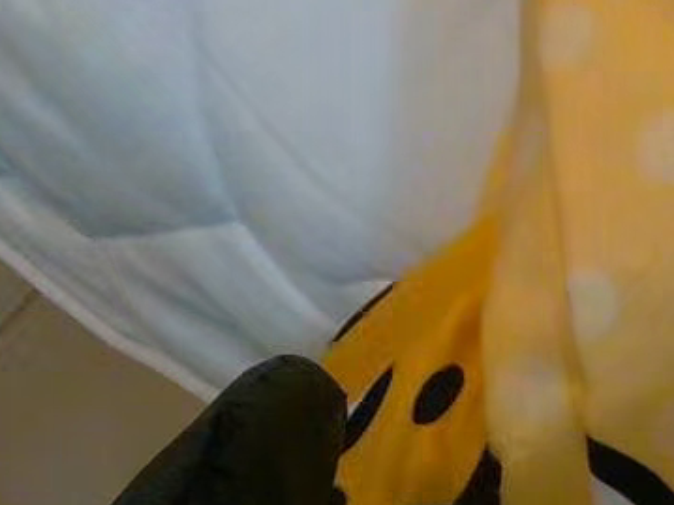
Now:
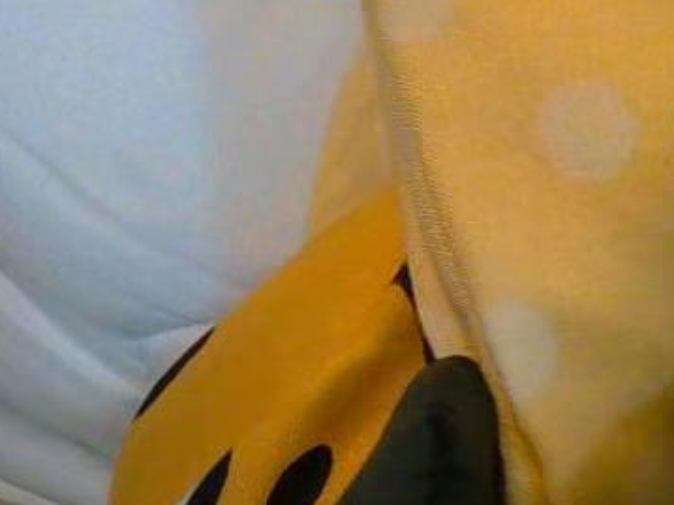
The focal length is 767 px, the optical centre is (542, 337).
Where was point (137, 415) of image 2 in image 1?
[332, 341]
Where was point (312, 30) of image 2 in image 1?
[494, 59]
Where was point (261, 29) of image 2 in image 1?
[456, 55]
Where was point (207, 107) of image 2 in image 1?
[410, 114]
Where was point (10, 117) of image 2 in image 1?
[269, 112]
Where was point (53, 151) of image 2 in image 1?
[295, 139]
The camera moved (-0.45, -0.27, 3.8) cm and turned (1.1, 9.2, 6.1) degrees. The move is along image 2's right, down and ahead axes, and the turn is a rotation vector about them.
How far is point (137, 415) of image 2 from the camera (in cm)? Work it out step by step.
Match in image 1: (332, 341)
Lens distortion: small
Without the rotation = (332, 341) rotated by (-1.1, -9.2, -6.1) degrees = (195, 387)
Parallax in x = 195 − 137 = 58 px
Pixels from centre = 195 − 542 = -347 px
Depth = (focal length × move right − pixels from centre × move ahead) ÷ parallax = (767 × (-0.45) − (-347) × 3.8) ÷ 58 = (-345.15 − (-1318.6)) ÷ 58 = 973.45 ÷ 58 = 16.8 cm
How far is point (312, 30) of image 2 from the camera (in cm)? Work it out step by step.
Match in image 1: (494, 59)
Lens distortion: small
Without the rotation = (494, 59) rotated by (-1.1, -9.2, -6.1) degrees = (340, 82)
Parallax in y = 82 − 30 = 52 px
Pixels from centre = 82 − 337 = -255 px
Depth = (focal length × move down − pixels from centre × move ahead) ÷ parallax = (767 × (-0.27) − (-255) × 3.8) ÷ 52 = (-207.09 − (-969)) ÷ 52 = 761.91 ÷ 52 = 14.7 cm
